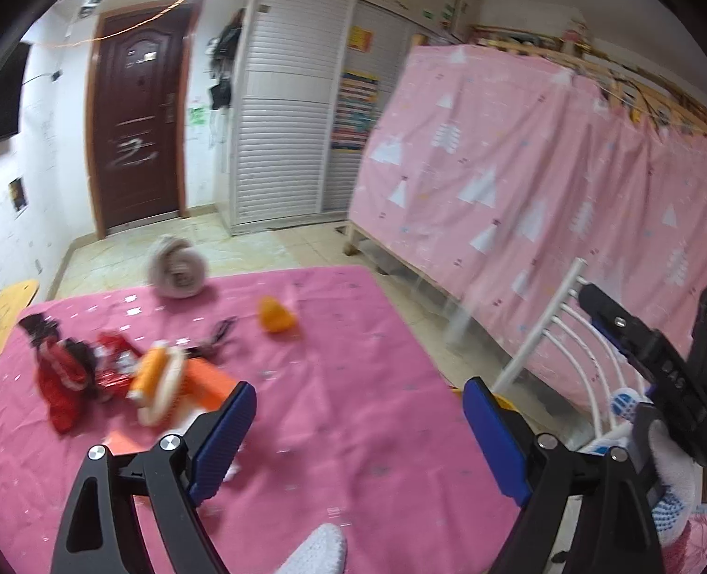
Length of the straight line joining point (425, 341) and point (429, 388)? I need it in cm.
Approx. 120.2 cm
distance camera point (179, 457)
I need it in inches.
Approx. 2.4 in
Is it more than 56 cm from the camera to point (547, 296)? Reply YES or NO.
YES
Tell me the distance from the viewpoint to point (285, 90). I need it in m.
Approx. 1.593 m
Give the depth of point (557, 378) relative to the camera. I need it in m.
Approx. 0.941 m
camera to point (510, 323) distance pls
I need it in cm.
Approx. 111.7 cm
